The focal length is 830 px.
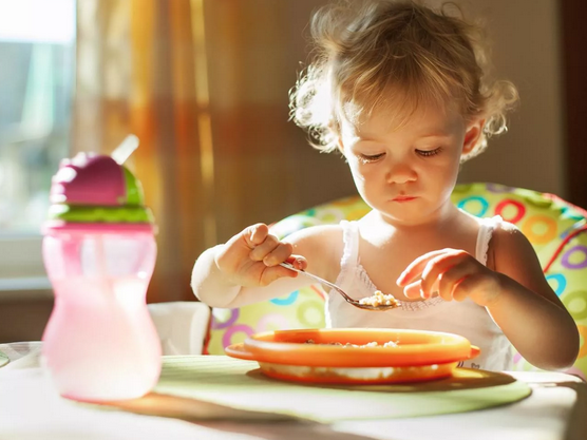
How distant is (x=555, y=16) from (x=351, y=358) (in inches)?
77.8

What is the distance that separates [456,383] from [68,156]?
1581 millimetres

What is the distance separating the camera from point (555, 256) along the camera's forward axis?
4.45ft

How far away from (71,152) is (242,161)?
1.38ft

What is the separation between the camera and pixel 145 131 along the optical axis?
6.55 ft

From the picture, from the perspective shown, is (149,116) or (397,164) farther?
(149,116)

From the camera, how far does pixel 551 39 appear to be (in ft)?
7.88

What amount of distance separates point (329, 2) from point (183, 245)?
777mm

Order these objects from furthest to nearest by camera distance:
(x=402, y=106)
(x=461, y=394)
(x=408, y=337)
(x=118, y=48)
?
(x=118, y=48)
(x=402, y=106)
(x=408, y=337)
(x=461, y=394)

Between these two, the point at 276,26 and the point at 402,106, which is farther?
the point at 276,26

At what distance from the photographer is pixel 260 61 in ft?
6.98

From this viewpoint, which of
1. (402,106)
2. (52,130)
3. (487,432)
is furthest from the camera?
(52,130)

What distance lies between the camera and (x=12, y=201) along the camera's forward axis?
7.72 ft

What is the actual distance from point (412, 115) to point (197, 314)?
1.36 feet

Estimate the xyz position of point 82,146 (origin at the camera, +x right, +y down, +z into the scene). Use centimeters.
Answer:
(-50, -18, 195)

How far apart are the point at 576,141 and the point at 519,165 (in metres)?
0.19

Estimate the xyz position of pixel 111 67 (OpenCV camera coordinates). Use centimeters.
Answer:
(-44, -37, 200)

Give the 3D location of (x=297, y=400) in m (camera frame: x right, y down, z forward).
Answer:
(0.00, 0.13, 0.62)

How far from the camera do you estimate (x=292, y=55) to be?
220 centimetres

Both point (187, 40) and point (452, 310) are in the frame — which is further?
point (187, 40)

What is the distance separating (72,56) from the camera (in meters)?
2.33

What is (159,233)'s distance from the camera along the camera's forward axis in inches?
79.6

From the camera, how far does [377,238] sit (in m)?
1.29
